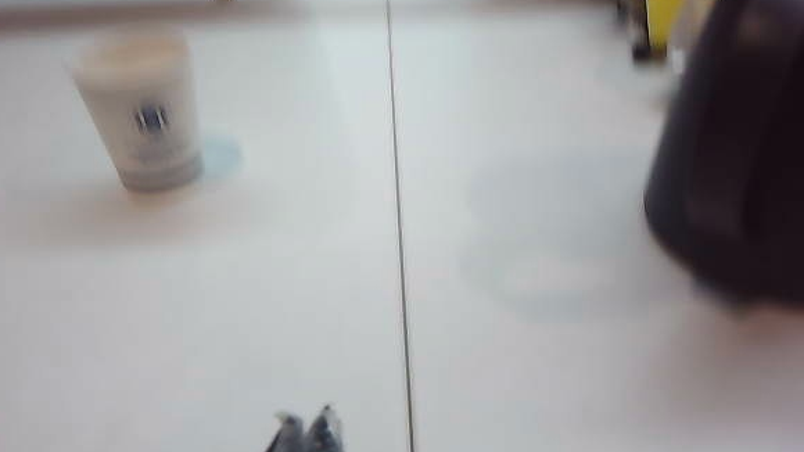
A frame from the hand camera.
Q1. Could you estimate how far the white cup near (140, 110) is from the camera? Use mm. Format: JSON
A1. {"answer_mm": 370}

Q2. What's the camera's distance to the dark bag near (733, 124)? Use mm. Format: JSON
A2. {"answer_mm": 264}

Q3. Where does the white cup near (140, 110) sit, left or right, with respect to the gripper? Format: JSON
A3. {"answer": "left"}

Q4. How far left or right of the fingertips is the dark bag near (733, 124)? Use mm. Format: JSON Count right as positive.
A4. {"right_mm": 158}

